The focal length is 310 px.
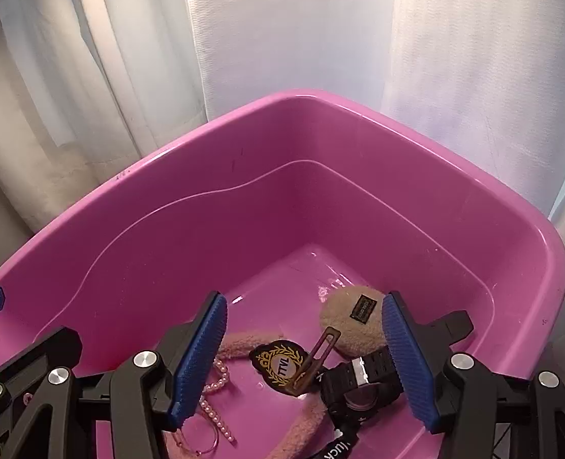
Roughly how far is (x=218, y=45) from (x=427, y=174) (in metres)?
0.186

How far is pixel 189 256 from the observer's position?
0.896 ft

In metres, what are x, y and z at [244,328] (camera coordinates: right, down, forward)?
(-0.040, 0.101, 0.311)

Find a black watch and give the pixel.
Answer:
(362,383)

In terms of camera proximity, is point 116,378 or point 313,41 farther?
point 313,41

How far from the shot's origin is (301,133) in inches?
10.14

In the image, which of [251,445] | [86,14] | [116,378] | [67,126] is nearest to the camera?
[116,378]

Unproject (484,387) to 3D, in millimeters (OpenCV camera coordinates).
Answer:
(49, 40, 58)

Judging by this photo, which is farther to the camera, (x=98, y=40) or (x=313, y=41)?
(x=98, y=40)

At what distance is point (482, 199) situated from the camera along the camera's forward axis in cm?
15.3

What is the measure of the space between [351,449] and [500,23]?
12.10 inches

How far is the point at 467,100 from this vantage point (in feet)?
0.480

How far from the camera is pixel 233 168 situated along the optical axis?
25.1 cm

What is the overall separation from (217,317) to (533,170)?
6.81 inches

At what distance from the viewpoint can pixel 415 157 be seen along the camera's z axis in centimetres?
18.5

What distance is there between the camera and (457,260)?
0.629 ft

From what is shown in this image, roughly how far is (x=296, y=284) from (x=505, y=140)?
251mm

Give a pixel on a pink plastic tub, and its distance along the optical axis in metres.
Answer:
[140,215], 0.224 metres

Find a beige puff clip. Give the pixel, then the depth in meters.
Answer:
(356, 319), 0.258 meters

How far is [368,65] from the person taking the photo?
0.823 ft
